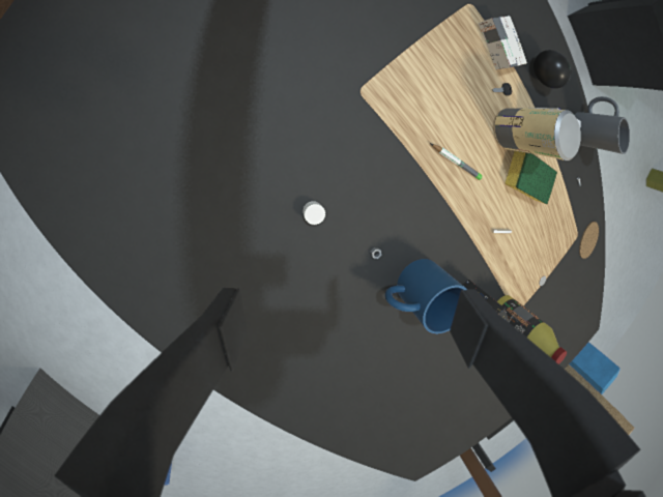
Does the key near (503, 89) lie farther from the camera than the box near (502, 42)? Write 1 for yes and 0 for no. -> 1
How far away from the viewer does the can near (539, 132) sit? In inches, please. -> Roughly 11.0 in
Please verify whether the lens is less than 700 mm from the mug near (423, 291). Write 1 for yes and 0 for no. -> 1
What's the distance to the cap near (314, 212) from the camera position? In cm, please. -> Roughly 33.9 cm
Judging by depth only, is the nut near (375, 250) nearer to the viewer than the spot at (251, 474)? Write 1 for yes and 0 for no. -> 1
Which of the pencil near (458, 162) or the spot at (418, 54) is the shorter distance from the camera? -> The spot at (418, 54)
